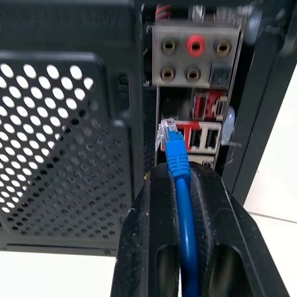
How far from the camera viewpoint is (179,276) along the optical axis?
0.203 ft

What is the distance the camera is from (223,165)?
0.14 meters

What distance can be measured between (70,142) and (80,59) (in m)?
0.05

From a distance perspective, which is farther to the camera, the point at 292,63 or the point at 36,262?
the point at 36,262

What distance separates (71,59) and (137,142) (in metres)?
0.05

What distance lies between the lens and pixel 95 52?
105mm

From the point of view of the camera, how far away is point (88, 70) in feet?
0.36

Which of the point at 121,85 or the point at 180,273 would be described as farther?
the point at 121,85

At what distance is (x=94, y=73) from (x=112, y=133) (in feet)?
0.11

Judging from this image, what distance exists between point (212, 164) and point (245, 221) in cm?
8.2

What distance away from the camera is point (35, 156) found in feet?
0.46

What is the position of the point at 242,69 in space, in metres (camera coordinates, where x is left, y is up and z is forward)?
(-0.043, 0.036, 0.110)

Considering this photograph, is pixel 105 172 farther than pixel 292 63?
Yes

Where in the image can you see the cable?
(177, 162)

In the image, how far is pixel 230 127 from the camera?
0.13 meters

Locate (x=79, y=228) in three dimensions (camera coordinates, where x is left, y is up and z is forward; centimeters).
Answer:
(5.1, -6.0, 18.3)

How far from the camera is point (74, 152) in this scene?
139 millimetres

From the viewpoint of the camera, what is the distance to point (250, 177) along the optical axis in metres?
0.15
